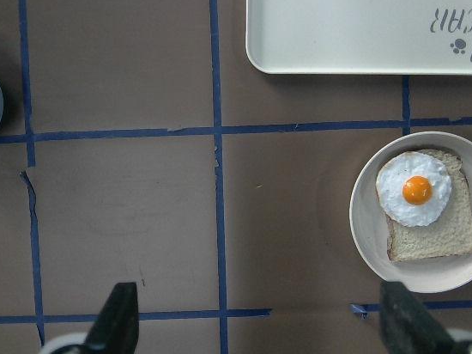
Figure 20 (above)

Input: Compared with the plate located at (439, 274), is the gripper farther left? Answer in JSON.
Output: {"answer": true}
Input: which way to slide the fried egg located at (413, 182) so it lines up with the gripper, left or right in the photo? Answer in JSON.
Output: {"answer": "left"}
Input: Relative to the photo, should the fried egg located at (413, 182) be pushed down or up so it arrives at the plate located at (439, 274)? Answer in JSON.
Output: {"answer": "down"}
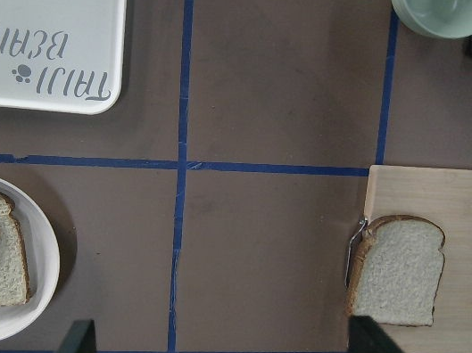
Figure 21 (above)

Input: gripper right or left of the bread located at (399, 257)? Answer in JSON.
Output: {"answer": "left"}
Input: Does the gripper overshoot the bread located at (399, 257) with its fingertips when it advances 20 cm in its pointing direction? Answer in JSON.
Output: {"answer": false}
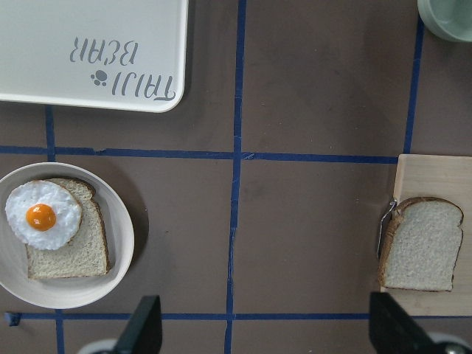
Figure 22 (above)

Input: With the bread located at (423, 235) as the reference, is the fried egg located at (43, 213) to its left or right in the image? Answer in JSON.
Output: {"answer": "left"}
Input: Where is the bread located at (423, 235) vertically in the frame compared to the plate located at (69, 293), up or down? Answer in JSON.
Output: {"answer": "up"}
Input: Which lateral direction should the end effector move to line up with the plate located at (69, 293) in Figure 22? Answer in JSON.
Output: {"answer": "left"}
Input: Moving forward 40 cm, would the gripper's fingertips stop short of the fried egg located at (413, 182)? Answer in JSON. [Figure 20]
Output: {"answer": false}
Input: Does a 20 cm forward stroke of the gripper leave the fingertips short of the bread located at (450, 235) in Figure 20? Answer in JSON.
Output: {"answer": true}
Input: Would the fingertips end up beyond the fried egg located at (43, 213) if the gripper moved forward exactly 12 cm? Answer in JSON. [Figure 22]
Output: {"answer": false}
